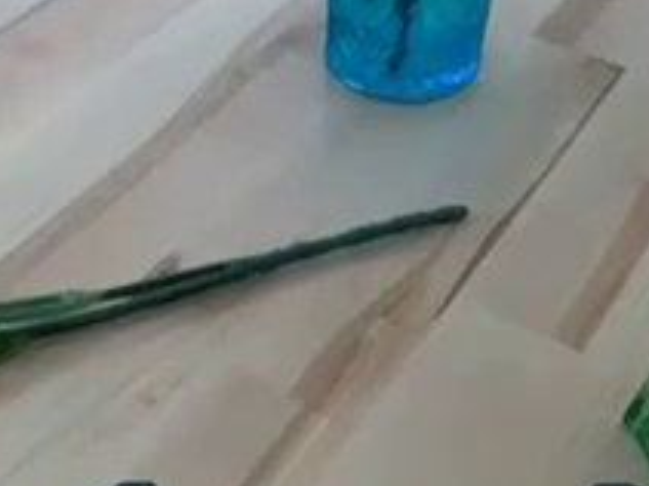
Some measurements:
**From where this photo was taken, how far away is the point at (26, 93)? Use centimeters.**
The point at (26, 93) is at a depth of 38.9 centimeters.

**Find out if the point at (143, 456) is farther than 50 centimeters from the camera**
no

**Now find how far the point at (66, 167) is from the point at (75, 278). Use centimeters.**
The point at (66, 167) lies at a distance from the point at (75, 278) of about 5.7 centimeters.

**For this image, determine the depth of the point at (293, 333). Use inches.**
Looking through the camera, the point at (293, 333) is about 12.0 inches away.

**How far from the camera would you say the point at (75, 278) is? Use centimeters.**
Relative to the camera, the point at (75, 278) sits at a depth of 31.8 centimeters.

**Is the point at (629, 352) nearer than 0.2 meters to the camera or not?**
no

